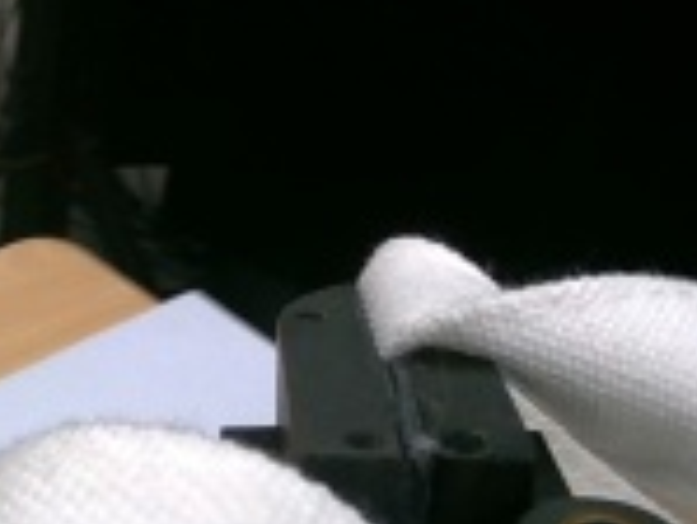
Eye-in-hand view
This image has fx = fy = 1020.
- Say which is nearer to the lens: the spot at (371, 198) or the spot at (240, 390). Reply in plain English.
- The spot at (240, 390), I think.
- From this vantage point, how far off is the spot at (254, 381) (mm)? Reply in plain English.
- Around 464 mm.
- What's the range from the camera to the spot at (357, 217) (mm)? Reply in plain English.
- Depth: 1323 mm.
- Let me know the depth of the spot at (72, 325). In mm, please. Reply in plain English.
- The depth is 490 mm.
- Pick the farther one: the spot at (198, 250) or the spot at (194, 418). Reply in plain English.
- Looks like the spot at (198, 250).
